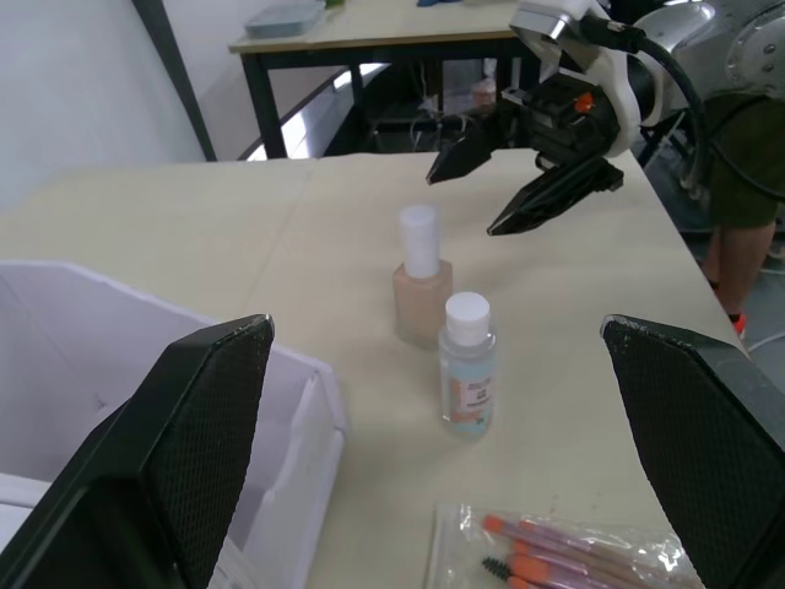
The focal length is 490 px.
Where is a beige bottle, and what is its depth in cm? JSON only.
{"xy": [423, 276], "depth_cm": 33.7}
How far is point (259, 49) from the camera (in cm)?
110.7
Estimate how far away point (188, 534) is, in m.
0.063
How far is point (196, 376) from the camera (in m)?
0.069
